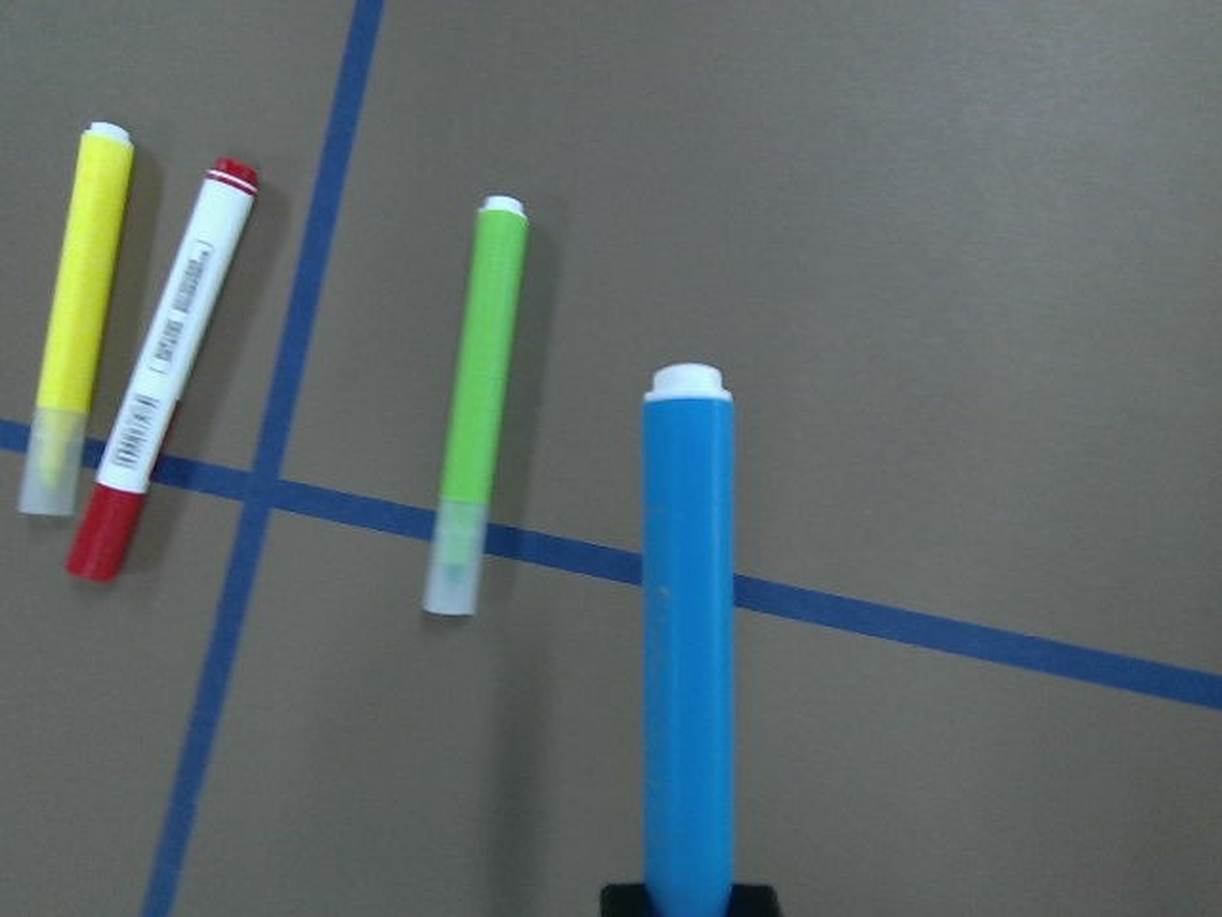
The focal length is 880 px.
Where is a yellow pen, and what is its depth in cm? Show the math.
Pixel: (104, 157)
Edges: (44, 514), (111, 124)
Size in pixels = √((111 - 44)² + (514 - 124)²) = 396 px
True size ≈ 13.0 cm
Distance = focal length · true size / size in pixels = 880 · 13.0 / 396 = 28.9 cm
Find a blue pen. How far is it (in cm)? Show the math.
Pixel: (690, 409)
Edges: (646, 639), (732, 639)
Size in pixels = 732 - 646 = 86 px
True size ≈ 1.3 cm
Distance = focal length · true size / size in pixels = 880 · 1.3 / 86 = 13.3 cm
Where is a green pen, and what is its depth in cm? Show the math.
Pixel: (499, 253)
Edges: (448, 613), (506, 197)
Size in pixels = √((506 - 448)² + (613 - 197)²) = 420 px
True size ≈ 13.0 cm
Distance = focal length · true size / size in pixels = 880 · 13.0 / 420 = 27.2 cm
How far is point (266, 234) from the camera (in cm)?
29.6
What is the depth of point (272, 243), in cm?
29.5
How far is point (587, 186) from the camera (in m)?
0.285
